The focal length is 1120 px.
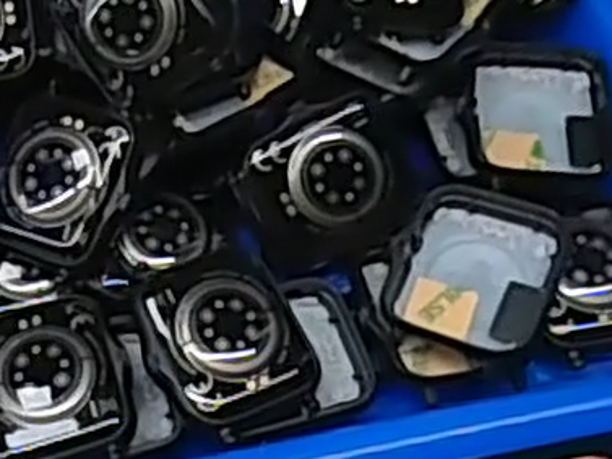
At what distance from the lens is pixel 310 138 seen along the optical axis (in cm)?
28.8

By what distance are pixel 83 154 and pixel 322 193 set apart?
2.38 inches

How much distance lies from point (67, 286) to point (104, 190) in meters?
0.03

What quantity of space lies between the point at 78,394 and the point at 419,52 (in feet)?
0.43

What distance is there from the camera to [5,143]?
28.0 cm

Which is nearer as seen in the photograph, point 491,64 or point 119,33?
point 119,33

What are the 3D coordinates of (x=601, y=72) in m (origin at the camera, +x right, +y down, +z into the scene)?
(0.076, -0.043, 0.322)

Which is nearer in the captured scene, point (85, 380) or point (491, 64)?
point (85, 380)

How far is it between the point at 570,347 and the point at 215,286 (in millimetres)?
89

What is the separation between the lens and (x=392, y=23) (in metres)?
0.31

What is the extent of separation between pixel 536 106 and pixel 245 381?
11.7 cm

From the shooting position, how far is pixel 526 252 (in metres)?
0.30

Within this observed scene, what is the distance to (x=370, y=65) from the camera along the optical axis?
310 millimetres

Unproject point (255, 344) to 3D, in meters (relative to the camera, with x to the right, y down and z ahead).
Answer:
(-0.012, 0.027, 0.268)

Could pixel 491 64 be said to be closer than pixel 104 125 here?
No

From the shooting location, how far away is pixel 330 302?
29.3 centimetres

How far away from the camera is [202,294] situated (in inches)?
10.65

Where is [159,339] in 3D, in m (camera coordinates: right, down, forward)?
(-0.035, 0.026, 0.267)

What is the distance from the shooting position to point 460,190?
303 millimetres

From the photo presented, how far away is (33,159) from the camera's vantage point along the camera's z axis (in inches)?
10.70
